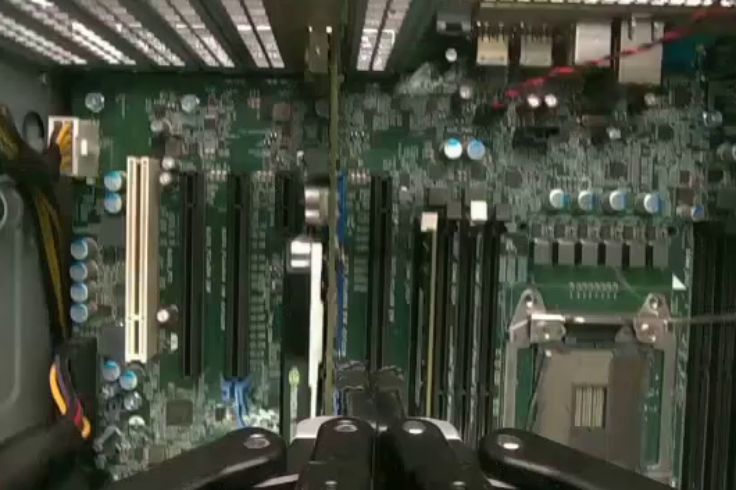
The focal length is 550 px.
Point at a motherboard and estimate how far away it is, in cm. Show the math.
Location: (518, 263)
Edge pixels: (70, 268), (701, 275)
Span in the image = sqrt((701 - 70)^2 + (275 - 268)^2) = 631 px
Physical span ≈ 27.4 cm
Distance = focal length * physical span / span in the image = 550 * 27.4 / 631 = 23.9 cm
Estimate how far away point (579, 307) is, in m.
0.239
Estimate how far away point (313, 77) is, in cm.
21.5
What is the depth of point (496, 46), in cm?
22.1
